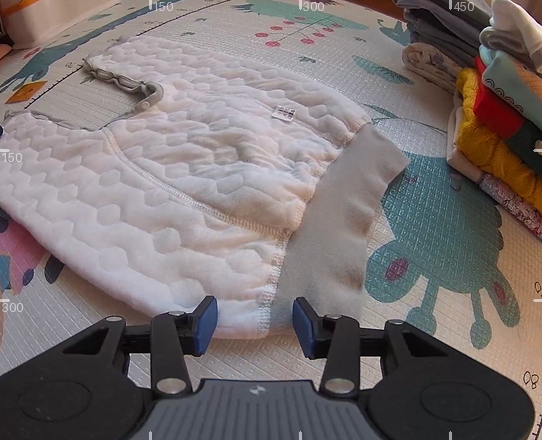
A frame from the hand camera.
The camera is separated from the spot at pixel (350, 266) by 19cm.
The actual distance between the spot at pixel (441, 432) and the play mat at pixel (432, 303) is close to 18cm.
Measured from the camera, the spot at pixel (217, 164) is 22cm away.
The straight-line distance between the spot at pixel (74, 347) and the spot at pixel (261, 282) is 13cm.
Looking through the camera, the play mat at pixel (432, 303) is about 19cm away.
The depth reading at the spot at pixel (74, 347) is 6cm.
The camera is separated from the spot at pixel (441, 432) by 4cm.
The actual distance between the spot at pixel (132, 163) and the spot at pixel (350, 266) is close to 20cm.
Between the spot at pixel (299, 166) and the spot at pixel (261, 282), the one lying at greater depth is the spot at pixel (299, 166).
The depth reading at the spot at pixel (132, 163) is 23cm.
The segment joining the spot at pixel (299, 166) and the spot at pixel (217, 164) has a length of 6cm.
